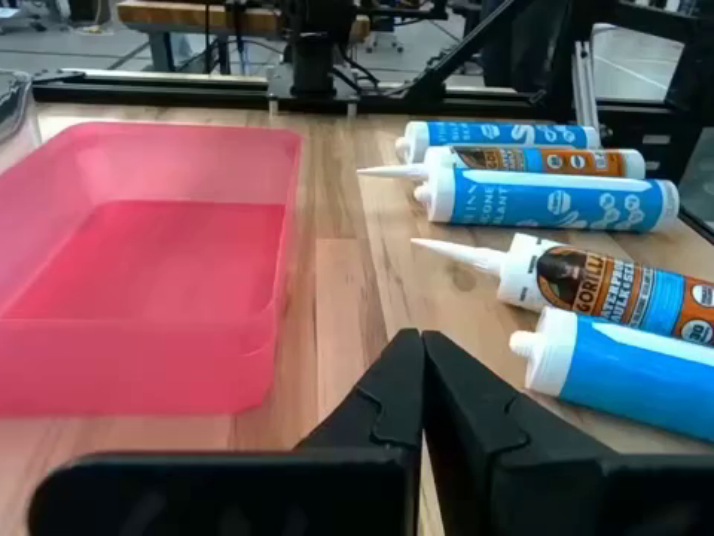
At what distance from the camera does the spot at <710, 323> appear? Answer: 28.2 cm
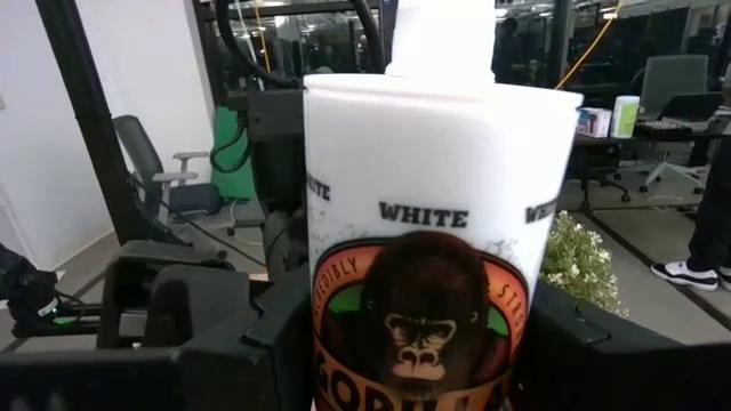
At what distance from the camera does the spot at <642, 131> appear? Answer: 210.2 cm
